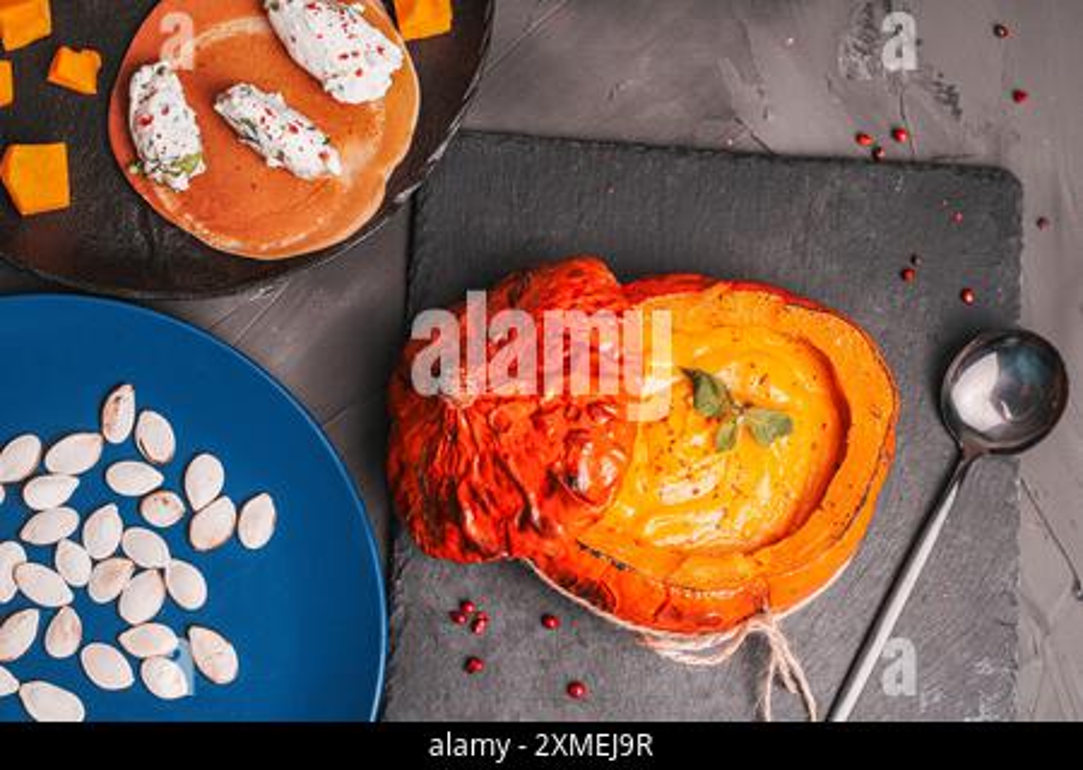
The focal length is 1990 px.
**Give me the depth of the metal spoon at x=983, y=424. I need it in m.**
0.704m

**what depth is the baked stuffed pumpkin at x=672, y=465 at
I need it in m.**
0.656m

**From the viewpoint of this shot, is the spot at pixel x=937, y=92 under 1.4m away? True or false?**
true

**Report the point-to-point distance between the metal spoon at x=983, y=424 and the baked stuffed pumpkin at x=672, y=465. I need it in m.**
0.123m

